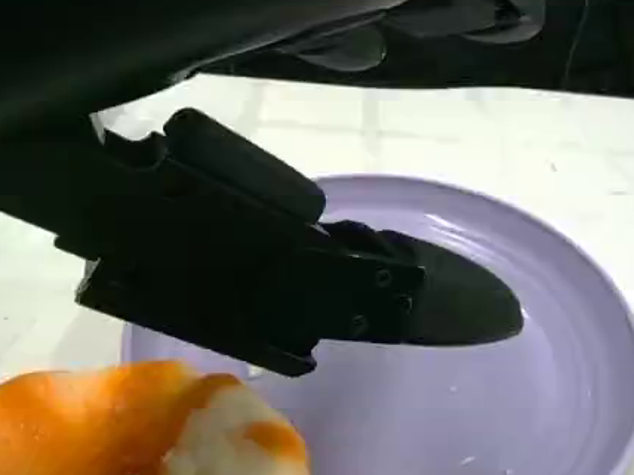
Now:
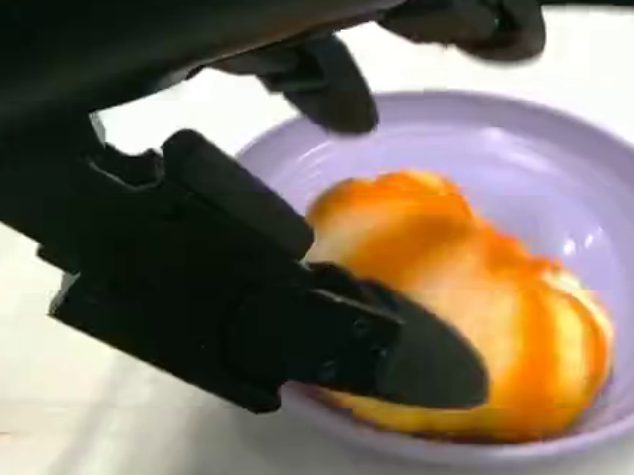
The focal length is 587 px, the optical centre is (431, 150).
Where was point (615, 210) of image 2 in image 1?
[543, 290]
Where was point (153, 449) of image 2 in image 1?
out of view
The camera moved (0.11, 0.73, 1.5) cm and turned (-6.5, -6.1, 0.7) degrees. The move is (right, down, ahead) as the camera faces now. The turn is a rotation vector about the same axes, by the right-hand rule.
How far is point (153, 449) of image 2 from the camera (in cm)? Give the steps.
Match in image 1: out of view, so can't triangulate
Depth ≈ 17.1 cm
